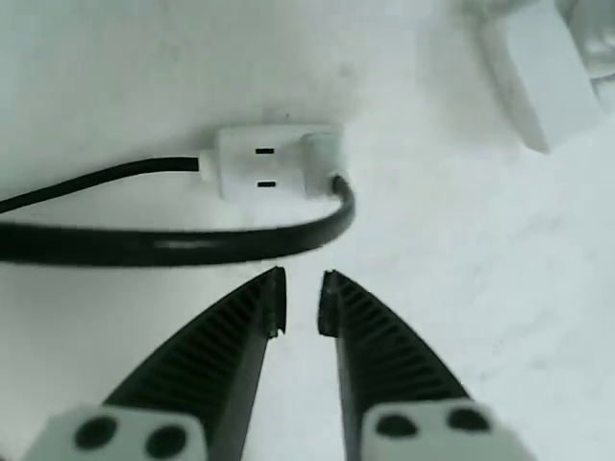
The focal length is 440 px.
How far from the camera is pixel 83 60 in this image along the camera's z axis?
0.546 ft

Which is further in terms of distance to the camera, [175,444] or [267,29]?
[267,29]

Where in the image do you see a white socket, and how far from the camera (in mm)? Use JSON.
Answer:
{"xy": [252, 172], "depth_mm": 172}

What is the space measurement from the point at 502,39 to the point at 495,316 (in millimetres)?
115

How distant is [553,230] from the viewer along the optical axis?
18.6 centimetres

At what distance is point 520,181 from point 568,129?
3.5 cm

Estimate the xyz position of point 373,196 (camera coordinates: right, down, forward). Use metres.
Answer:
(0.030, -0.011, 0.181)

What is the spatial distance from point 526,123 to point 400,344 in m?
0.108

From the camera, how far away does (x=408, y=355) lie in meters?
0.095

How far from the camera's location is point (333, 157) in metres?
0.164

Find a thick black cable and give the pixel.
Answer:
(145, 245)

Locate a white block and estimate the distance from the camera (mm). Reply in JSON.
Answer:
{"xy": [543, 81], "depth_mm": 147}

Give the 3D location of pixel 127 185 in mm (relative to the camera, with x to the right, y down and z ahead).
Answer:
(-71, -16, 179)

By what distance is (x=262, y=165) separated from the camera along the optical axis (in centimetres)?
17.1

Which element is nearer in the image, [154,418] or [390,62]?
[154,418]

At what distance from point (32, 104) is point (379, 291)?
0.524 ft

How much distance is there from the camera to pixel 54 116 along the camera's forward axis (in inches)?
6.74

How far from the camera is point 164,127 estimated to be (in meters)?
0.173

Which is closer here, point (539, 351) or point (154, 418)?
point (154, 418)

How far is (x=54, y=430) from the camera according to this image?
0.072m
